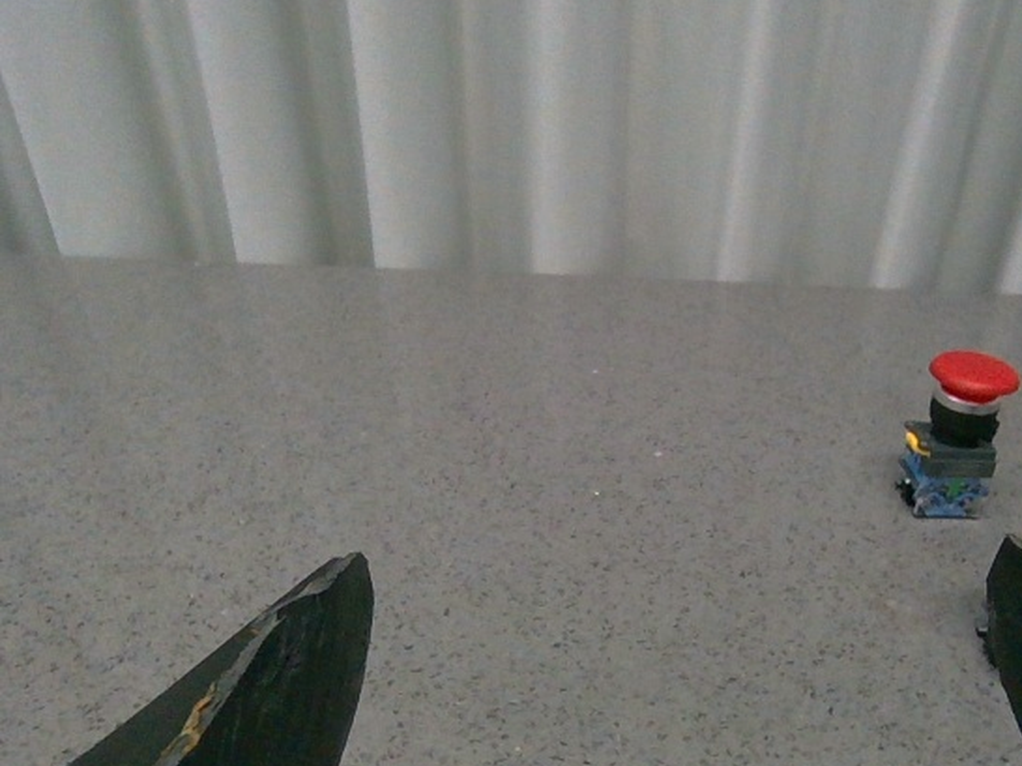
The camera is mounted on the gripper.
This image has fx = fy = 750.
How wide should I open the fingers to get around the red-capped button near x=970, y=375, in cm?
3.6 centimeters
